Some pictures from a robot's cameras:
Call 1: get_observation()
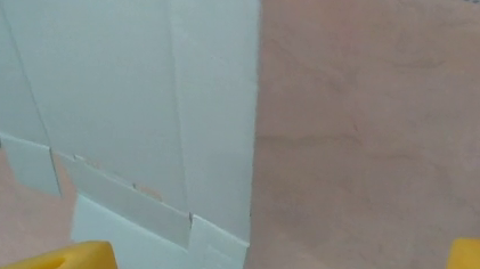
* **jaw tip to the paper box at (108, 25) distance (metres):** 0.130
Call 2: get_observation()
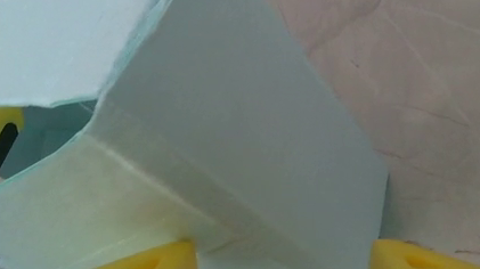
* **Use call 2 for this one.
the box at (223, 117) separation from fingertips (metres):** 0.034
